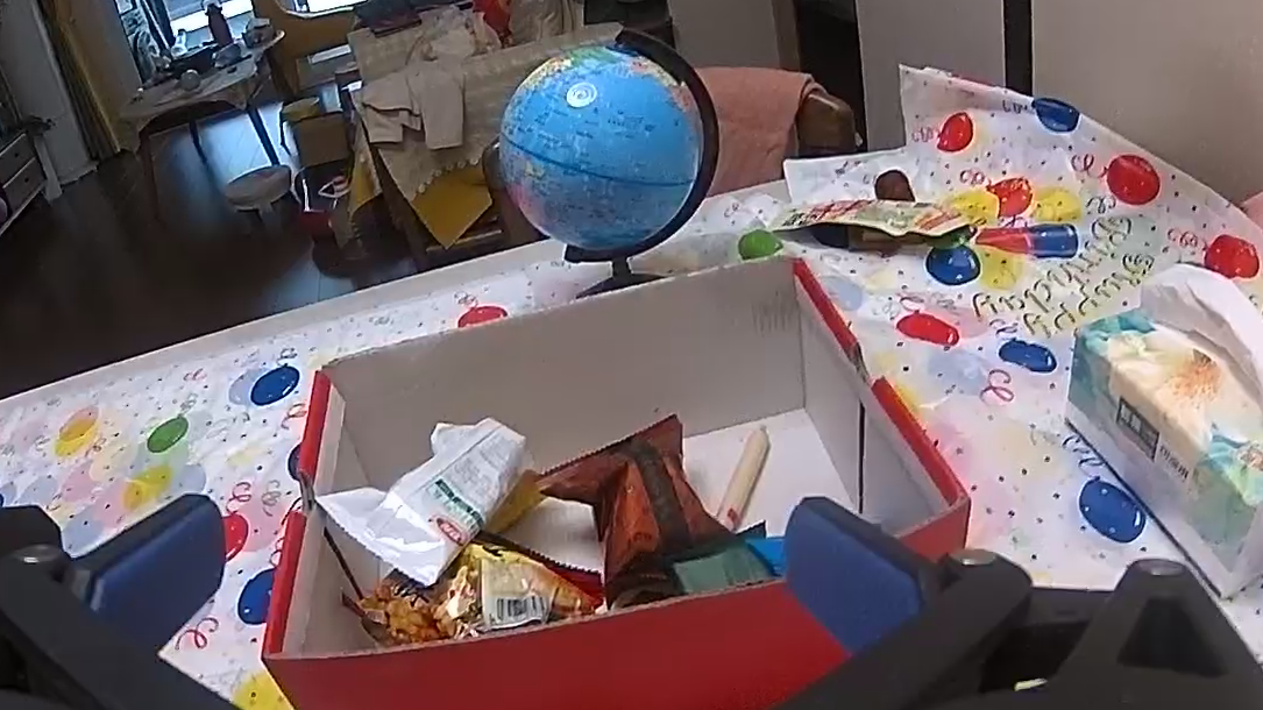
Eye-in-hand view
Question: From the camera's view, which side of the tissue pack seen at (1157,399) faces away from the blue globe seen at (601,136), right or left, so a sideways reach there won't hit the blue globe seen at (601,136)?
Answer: right

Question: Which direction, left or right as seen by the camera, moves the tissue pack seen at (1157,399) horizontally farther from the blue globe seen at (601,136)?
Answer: right

